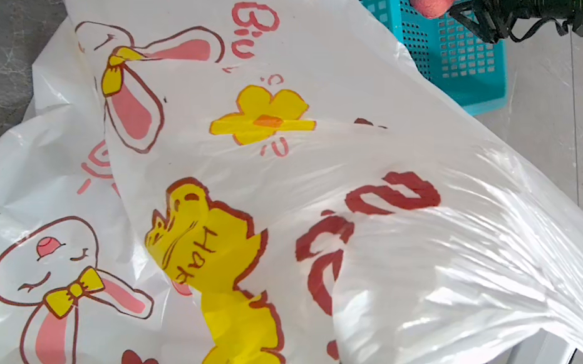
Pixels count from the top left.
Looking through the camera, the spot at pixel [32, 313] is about 23cm away.
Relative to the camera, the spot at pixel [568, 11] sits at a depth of 40cm.
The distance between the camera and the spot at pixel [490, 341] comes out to 9cm.
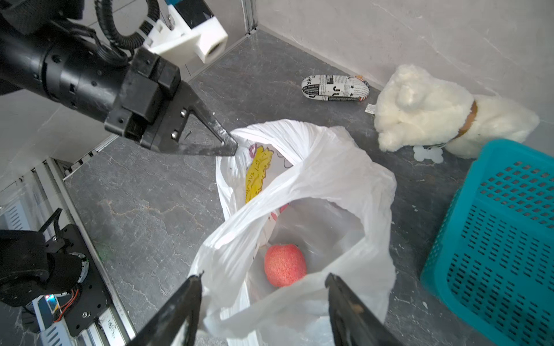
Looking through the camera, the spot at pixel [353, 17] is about 46cm away.
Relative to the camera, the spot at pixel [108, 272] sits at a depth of 37cm.
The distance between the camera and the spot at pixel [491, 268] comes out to 32cm.
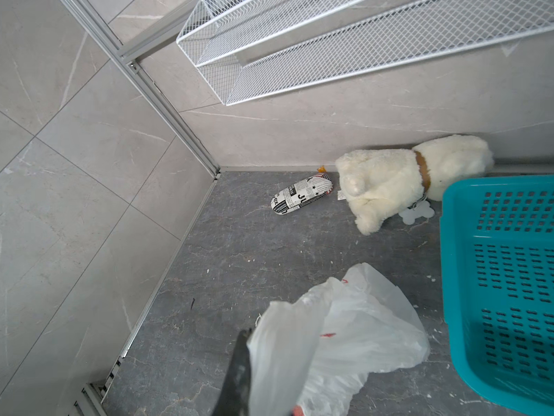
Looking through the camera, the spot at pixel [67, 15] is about 48cm away.
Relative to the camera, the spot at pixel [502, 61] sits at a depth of 36cm.
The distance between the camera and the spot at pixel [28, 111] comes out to 44cm.
